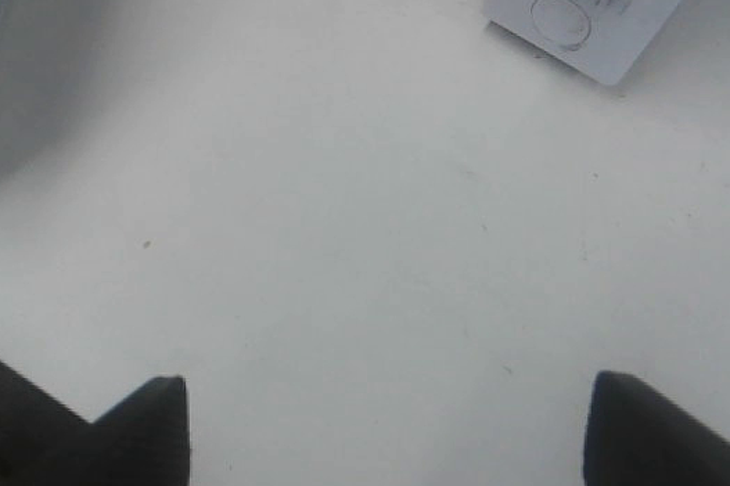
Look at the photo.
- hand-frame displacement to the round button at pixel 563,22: right 10.4 centimetres, up 5.0 centimetres, forward 30.6 centimetres
